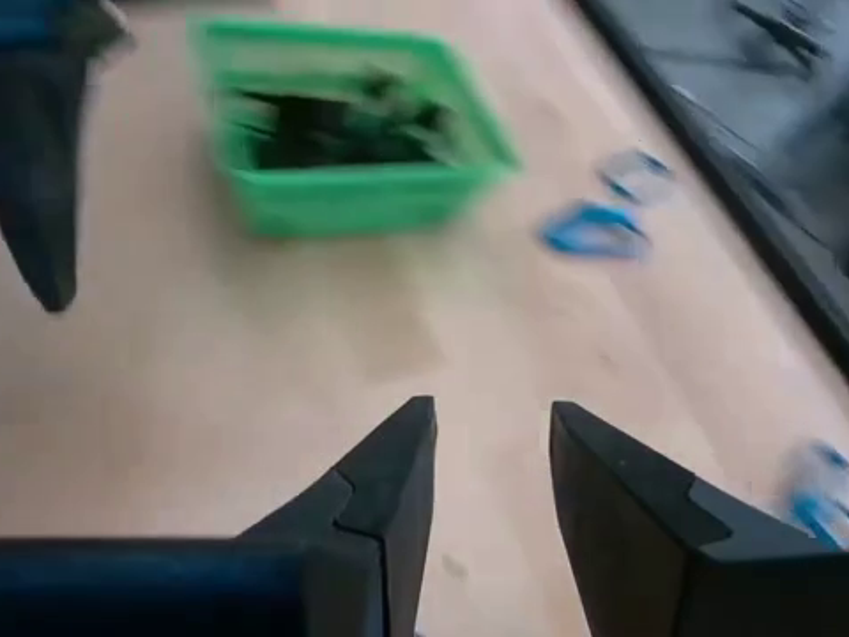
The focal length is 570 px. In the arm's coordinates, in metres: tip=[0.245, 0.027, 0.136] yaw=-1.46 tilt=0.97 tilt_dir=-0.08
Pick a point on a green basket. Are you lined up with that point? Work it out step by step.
Green basket: at (257, 55)
Spot straight below the gripper: (367, 567)
Offset right in the image ≈ -0.088 m
Offset up in the image ≈ 0.245 m
Image right, in the arm's axes = (cos(yaw), sin(yaw)) = (cos(-1.46), sin(-1.46)) = (0.111, -0.994)
Image up, in the arm's axes = (-sin(yaw), cos(yaw)) = (0.994, 0.111)
Move = offset right * image right + offset up * image up = -0.088 * (0.111, -0.994) + 0.245 * (0.994, 0.111) = (0.234, 0.115) m
New position = tip + move = (0.245, 0.027) + (0.234, 0.115) = (0.479, 0.142) m
Distance to move = sqrt(0.234^2 + 0.115^2) = 0.261 m
Lined up (within 0.02 m)? 0.261 >= 0.02, so no
